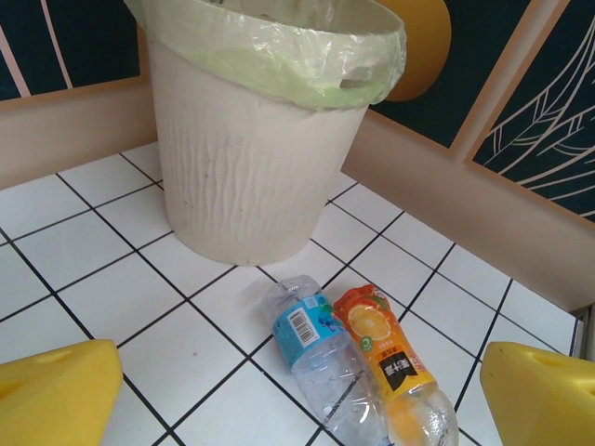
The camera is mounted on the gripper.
Would nudging the tiles @ (x=177, y=358) leftward in the camera's view give it more room from the blue-labelled bottle @ (x=311, y=358)?

yes

Keeping the blue-labelled bottle @ (x=311, y=358) visible while masking the tiles @ (x=177, y=358), from which side of the image should a card slide in: left or right?

left

